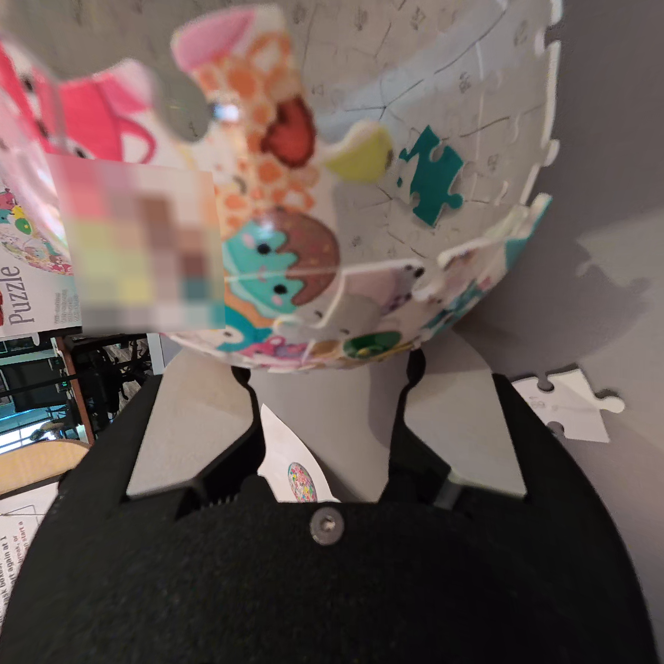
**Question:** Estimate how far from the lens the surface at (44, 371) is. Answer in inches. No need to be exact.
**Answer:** 76 inches

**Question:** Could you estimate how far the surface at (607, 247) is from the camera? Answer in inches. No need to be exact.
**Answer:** 4 inches

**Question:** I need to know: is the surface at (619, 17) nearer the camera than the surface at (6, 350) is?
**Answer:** Yes

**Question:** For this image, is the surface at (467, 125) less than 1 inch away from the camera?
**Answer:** No

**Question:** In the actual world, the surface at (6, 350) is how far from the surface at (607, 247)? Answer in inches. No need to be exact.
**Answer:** 134 inches

